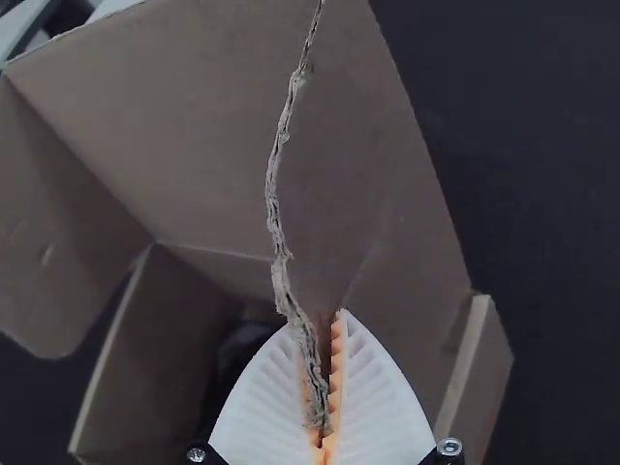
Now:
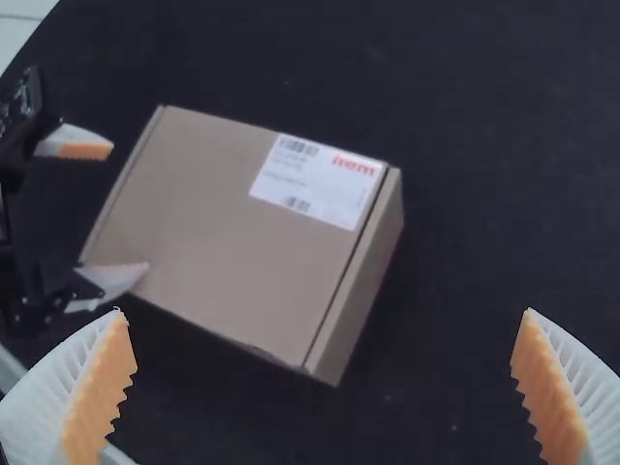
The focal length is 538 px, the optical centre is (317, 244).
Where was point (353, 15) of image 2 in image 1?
[402, 70]
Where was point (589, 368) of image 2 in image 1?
on the gripper
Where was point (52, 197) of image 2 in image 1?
[80, 357]
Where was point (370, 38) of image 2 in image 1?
[429, 95]
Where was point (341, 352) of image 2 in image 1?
out of view
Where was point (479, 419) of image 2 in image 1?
out of view
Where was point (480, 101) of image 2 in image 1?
[585, 148]
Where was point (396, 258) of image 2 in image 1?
[509, 403]
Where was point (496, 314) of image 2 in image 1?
out of view
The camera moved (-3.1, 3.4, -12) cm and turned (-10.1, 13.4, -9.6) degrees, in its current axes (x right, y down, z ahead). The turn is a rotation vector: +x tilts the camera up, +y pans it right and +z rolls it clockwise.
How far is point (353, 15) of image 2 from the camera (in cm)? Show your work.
Same point in image 1: (402, 70)
Lens distortion: too large to triangulate
Depth by eye ~ 47.5 cm
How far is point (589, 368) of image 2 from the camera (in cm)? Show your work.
Same point in image 1: it moves with the camera, so can't triangulate
Depth by eye ~ 10.3 cm
